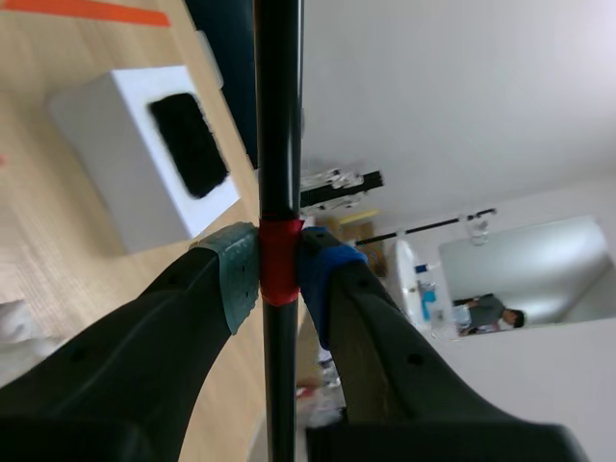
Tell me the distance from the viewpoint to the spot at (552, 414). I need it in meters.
1.862m
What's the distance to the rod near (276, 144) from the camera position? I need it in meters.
0.108m
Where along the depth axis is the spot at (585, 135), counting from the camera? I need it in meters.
1.994m
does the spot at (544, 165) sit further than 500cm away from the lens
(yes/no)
No
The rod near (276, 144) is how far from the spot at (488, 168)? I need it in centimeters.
235.7cm
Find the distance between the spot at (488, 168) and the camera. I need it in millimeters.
2200mm
